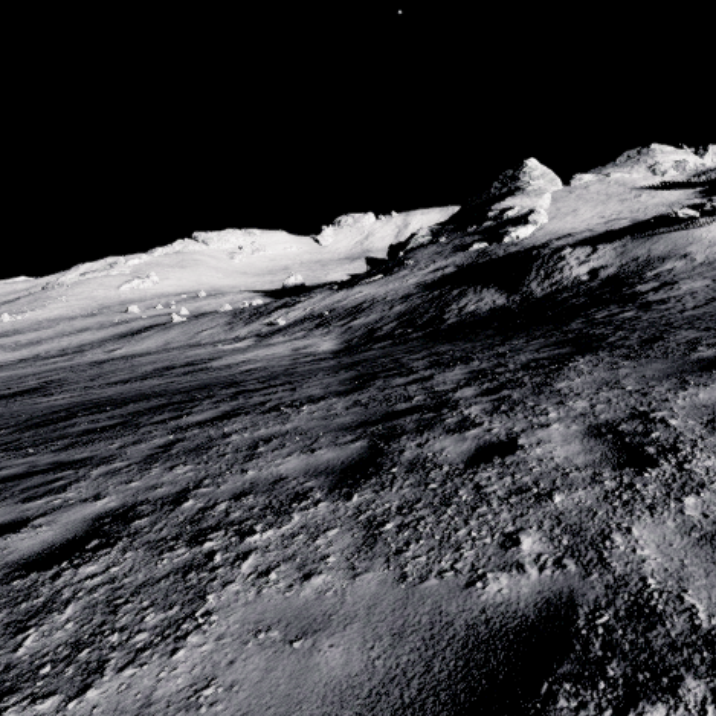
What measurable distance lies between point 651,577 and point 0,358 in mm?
66041

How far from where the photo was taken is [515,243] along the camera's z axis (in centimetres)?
4984

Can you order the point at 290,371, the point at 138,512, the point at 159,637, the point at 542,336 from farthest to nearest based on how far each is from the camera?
the point at 290,371 > the point at 542,336 > the point at 138,512 > the point at 159,637

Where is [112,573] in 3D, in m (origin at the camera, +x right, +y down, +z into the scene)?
(-1.51, 1.33, 3.05)

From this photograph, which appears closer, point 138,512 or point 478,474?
point 478,474

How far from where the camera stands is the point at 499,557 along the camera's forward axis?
8.25 ft

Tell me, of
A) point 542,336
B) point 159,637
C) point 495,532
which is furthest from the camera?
point 542,336

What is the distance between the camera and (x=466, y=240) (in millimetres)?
59507

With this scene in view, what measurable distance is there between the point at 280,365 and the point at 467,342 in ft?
26.2

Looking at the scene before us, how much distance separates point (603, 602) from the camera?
2056 millimetres

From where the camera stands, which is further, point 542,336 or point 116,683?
point 542,336

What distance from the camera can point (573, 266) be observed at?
89.3 ft

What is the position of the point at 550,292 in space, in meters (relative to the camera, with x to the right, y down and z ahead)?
(10.05, -3.39, 25.05)

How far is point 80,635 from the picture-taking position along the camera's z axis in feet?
8.09

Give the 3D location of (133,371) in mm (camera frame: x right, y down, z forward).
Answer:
(-10669, 690, 23918)

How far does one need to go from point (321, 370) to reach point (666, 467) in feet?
32.3

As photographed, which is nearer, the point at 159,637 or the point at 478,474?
the point at 159,637

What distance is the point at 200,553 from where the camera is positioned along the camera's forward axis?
10.3ft

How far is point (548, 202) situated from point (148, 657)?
71821mm

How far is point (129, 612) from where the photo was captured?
260 cm

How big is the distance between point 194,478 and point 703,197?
6741 cm

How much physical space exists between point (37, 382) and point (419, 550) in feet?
96.8

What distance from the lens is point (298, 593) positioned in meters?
2.52
